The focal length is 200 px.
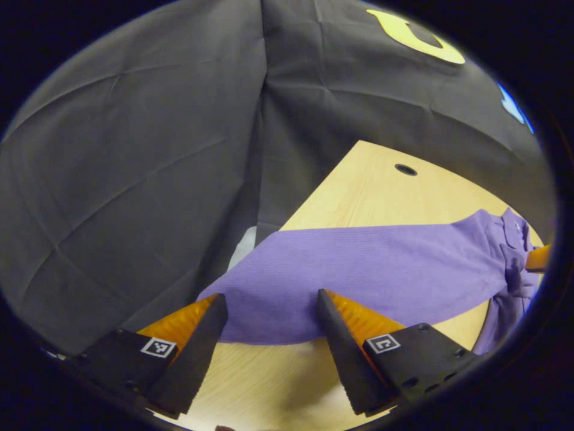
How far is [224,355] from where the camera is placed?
4.14 inches

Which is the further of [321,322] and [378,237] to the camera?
[378,237]

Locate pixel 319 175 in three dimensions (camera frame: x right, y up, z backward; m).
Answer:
(0.136, 0.186, -0.767)

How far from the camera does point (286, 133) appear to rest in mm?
741

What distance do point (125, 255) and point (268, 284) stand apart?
520 mm

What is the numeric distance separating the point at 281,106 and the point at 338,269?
76.7cm

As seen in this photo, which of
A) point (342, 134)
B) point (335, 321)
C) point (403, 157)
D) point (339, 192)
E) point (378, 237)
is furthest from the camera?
point (342, 134)

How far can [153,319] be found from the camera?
50.9cm

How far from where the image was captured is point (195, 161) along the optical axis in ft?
1.809

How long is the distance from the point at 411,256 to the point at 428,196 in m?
0.210

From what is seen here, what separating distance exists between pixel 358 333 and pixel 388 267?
0.109m

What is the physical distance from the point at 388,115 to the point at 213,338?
0.703 meters

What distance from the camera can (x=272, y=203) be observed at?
3.187 feet

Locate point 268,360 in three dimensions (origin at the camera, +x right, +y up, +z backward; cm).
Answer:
(-1.1, -12.5, -10.5)

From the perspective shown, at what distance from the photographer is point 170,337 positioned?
6.6cm

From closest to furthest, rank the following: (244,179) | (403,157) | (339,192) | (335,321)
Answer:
(335,321), (339,192), (403,157), (244,179)

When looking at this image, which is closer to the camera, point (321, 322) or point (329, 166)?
point (321, 322)

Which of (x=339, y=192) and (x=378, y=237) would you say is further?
(x=339, y=192)

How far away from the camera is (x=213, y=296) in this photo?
0.405 feet

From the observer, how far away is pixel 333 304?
0.118 m

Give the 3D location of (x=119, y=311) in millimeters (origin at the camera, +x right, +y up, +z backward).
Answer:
(-549, -365, -371)

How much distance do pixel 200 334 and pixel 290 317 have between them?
0.075 metres

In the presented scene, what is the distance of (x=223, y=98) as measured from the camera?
0.540 metres
